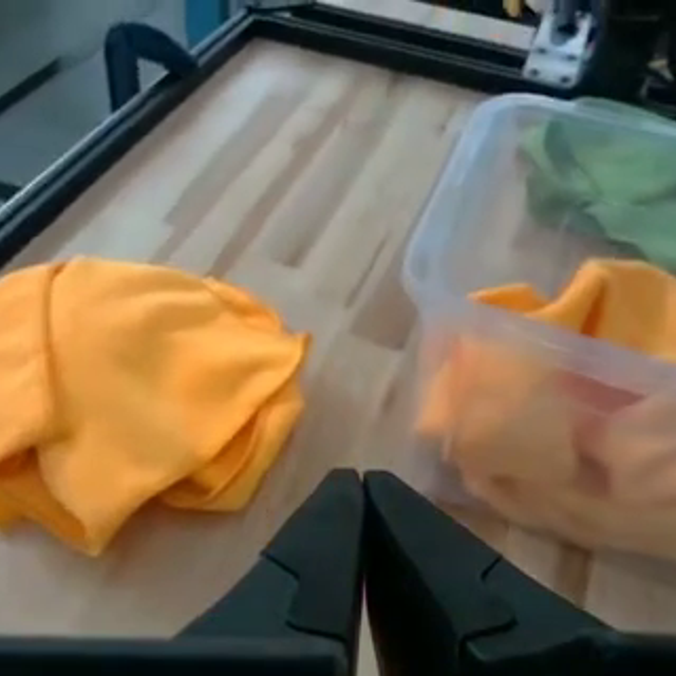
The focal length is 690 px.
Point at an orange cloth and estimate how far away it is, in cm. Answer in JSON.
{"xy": [127, 387], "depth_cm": 35.6}
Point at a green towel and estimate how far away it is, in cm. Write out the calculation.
Position in the image: (630, 186)
Edge pixels: (609, 237), (650, 135)
Size in the image = sqrt((650 - 609)^2 + (237 - 135)^2) = 110 px
Actual size: about 5.6 cm
Depth = focal length * actual size / size in the image = 690 * 5.6 / 110 = 35.1 cm
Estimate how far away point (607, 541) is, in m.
0.346
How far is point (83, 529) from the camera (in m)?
0.325
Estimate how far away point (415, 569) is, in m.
0.073
